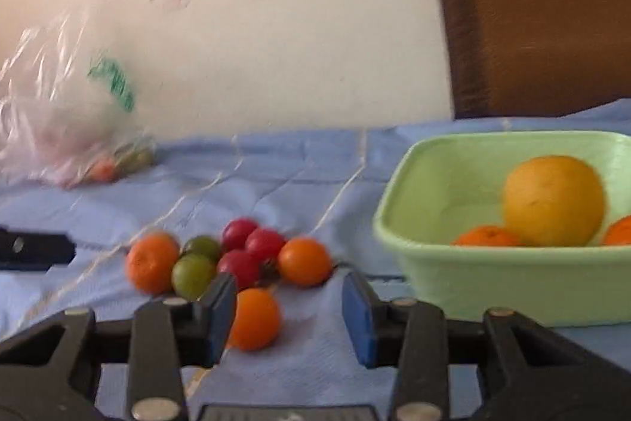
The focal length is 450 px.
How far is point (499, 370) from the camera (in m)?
0.067
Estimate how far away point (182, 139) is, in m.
0.606
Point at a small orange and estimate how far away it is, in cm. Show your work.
Location: (255, 319)
Edges: (251, 352), (264, 288)
Apparent size = √((264 − 251)² + (352 − 288)²) = 65 px
Actual size ≈ 3.2 cm
Depth = focal length × actual size ÷ apparent size = 450 × 3.2 ÷ 65 = 22.2 cm
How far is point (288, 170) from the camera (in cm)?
47.2
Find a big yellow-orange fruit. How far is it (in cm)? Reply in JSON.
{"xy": [554, 201], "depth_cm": 19.5}
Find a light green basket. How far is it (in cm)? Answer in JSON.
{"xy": [428, 267], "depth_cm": 18.2}
